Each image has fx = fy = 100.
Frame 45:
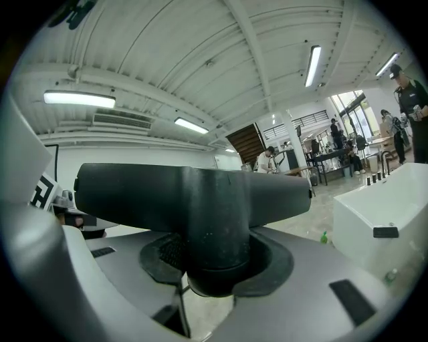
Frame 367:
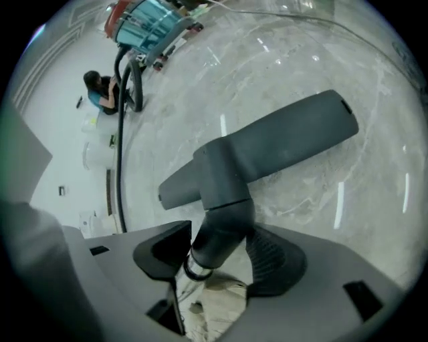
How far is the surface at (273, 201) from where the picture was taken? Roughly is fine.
Approximately 0.1 metres.

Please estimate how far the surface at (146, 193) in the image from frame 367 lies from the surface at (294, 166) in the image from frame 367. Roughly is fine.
About 0.4 metres, straight-line.

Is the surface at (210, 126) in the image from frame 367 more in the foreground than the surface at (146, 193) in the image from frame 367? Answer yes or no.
yes

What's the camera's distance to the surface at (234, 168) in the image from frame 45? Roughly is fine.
Close to 6.1 metres.

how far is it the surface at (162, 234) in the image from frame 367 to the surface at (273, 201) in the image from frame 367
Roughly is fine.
0.1 metres or so.

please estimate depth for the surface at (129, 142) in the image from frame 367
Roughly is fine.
0.5 metres.

